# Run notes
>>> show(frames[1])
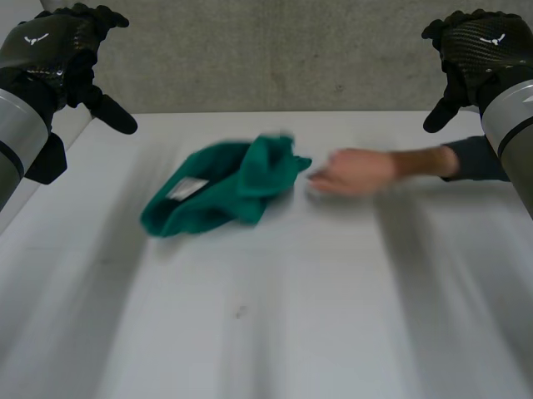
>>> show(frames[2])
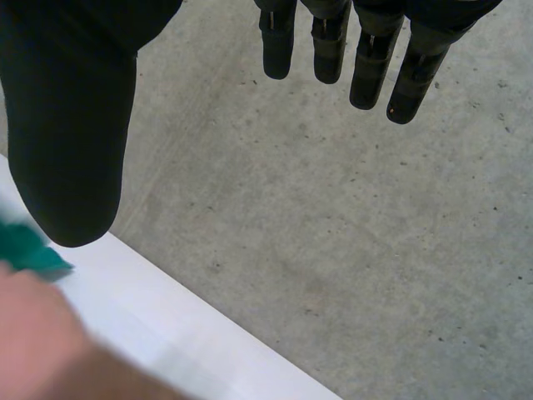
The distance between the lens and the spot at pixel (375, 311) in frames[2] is 63 centimeters.
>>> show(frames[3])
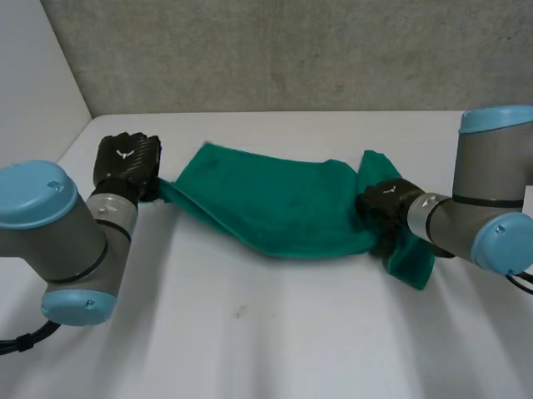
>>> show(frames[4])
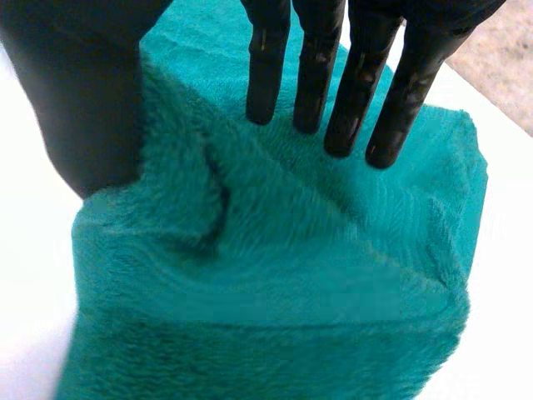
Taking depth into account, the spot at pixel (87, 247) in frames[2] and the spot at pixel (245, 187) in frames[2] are 32 centimeters apart.
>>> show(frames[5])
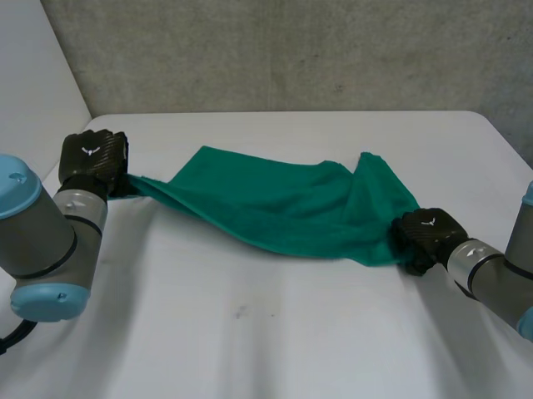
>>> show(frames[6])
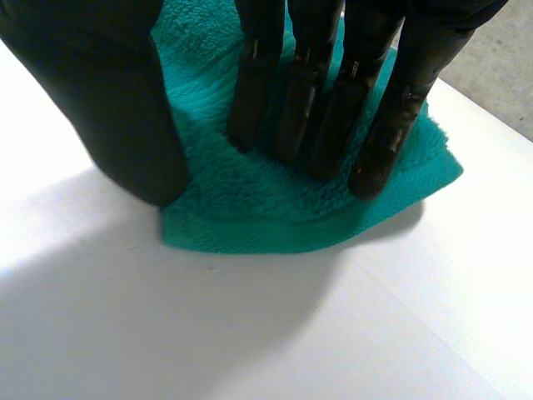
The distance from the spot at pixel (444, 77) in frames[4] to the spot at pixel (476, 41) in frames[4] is 7 centimeters.
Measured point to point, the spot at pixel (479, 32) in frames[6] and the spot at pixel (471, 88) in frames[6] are 8 centimeters apart.
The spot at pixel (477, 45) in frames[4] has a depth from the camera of 49 centimeters.
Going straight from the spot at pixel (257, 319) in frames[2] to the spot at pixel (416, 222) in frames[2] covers 36 centimeters.
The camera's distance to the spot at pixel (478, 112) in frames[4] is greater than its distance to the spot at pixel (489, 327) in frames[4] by 20 centimeters.
